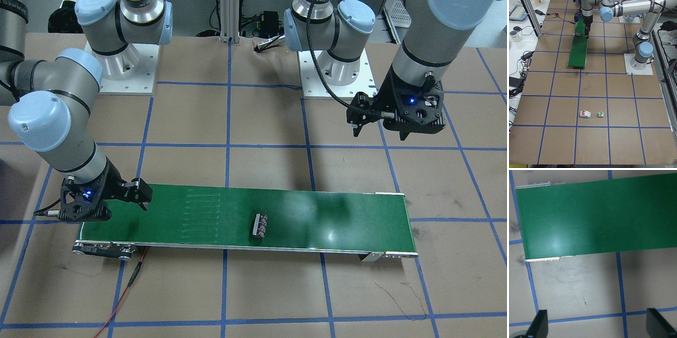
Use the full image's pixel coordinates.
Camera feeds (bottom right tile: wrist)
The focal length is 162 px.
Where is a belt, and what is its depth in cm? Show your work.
Location: (610, 215)
Edges: (604, 180), (611, 252)
Apparent size = √((611 − 604)² + (252 − 180)²) = 72 px
Actual size ≈ 15.0 cm
Depth = focal length × actual size / apparent size = 162 × 15.0 / 72 = 33.8 cm
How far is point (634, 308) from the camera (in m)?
0.446
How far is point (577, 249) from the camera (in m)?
0.355
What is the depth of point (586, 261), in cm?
43.0
